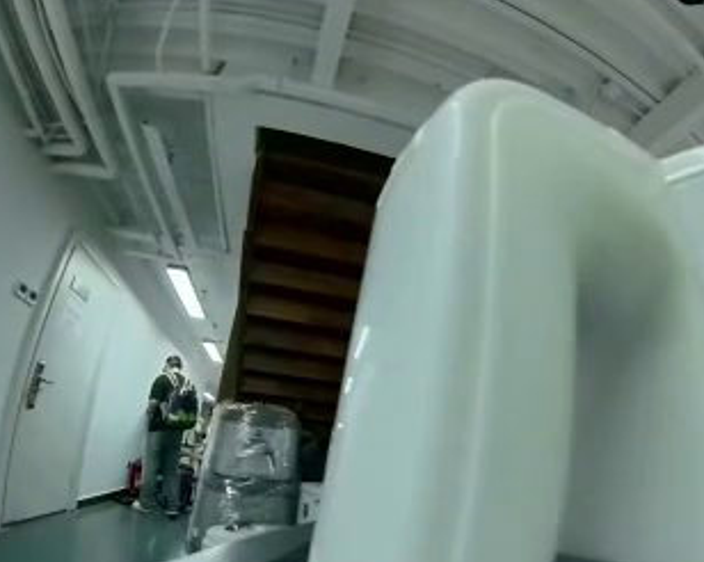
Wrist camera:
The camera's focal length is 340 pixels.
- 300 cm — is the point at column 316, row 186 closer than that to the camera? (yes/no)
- yes
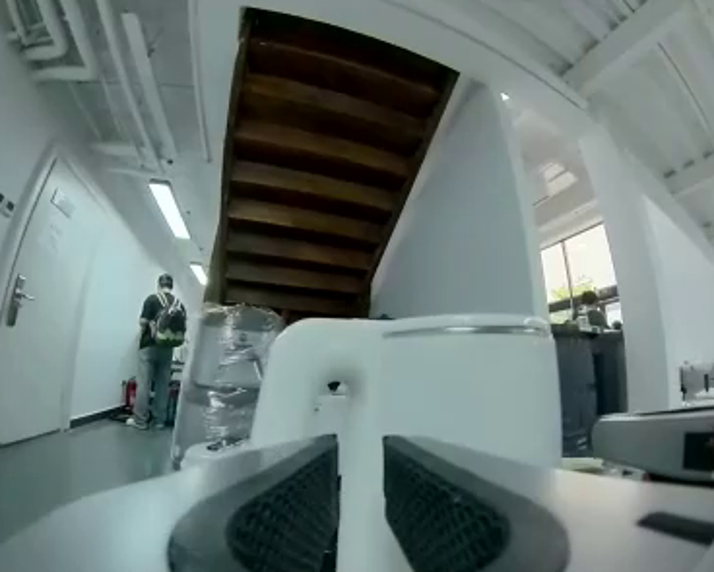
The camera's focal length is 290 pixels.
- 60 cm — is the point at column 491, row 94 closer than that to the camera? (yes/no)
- no
